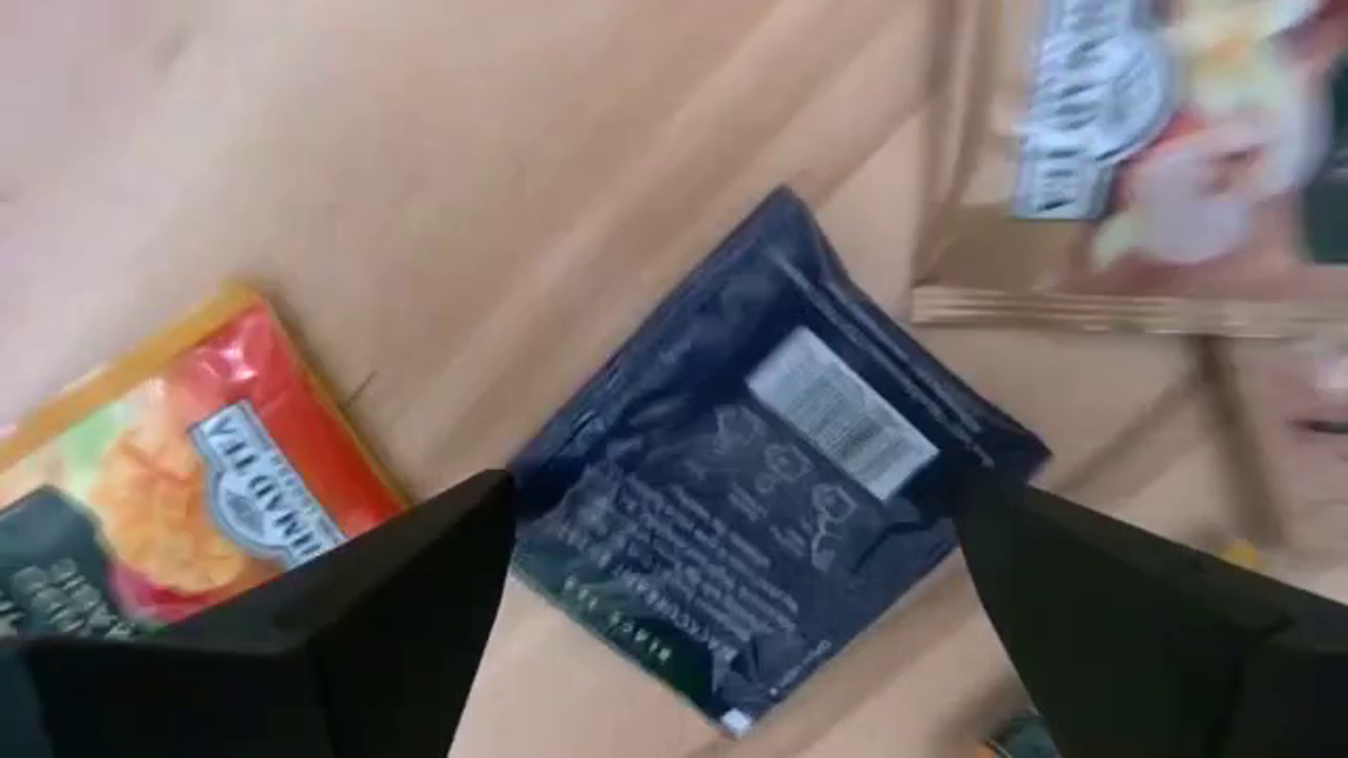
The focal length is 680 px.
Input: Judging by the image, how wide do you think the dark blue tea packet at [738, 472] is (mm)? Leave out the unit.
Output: 69
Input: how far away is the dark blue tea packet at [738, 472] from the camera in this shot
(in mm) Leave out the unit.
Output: 105
